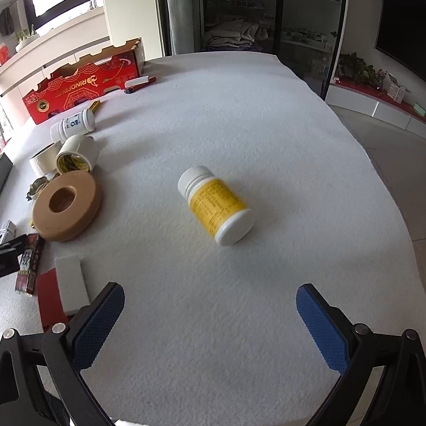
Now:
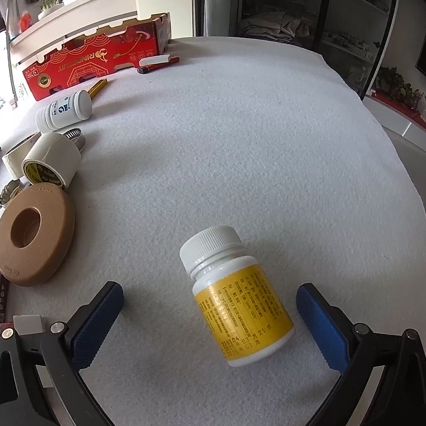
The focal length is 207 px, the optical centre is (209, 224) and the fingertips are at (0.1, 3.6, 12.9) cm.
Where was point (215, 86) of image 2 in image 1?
[188, 95]
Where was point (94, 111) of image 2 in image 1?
[96, 125]
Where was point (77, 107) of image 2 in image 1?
[86, 121]
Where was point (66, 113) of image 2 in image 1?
[77, 126]
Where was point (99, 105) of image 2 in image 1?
[99, 120]
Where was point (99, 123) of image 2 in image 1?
[105, 132]
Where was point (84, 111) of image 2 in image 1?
[90, 124]
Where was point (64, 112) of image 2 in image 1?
[76, 126]
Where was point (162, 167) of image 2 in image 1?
[158, 151]
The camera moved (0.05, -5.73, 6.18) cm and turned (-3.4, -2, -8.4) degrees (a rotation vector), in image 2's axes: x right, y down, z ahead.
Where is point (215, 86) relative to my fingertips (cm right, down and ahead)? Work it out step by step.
Same point in image 1: (188, 95)
Lens distortion: too large to triangulate
Estimated depth ~ 21.8 cm
Right of the camera ~ 0.7 cm
Down from the camera ~ -17.4 cm
From the fingertips = (right, down, depth) - fingertips = (0.7, -17.4, 21.8) - (0.1, 3.6, 12.9) = (0.6, -21.0, 8.9) cm
Between the fingers? no
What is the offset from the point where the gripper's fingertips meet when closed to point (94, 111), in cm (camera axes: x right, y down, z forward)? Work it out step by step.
Same point in image 1: (96, 125)
Lens distortion: too large to triangulate
Estimated depth ~ 20.1 cm
Right of the camera ~ -14.4 cm
Down from the camera ~ -14.2 cm
From the fingertips = (right, down, depth) - fingertips = (-14.4, -14.2, 20.1) - (0.1, 3.6, 12.9) = (-14.5, -17.8, 7.2) cm
Between the fingers? no
